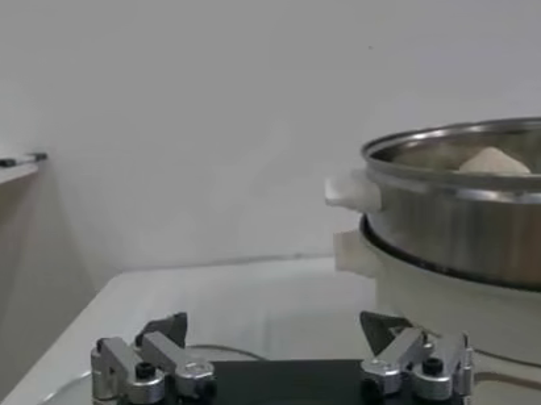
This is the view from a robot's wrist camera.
What is the depth value of the surface at (217, 228)?
0.74 m.
distance the steamer located at (514, 221) and the surface at (263, 163)
0.48 m.
The steamer located at (514, 221) — depth?
0.26 m.
Tell me how far it is between the surface at (495, 11) and the surface at (217, 228).
0.53 m.
Which is closest to the camera between the surface at (42, 109) and the surface at (300, 313)?
The surface at (300, 313).
In this picture, how far from the camera is the surface at (98, 182)?
0.72 m.
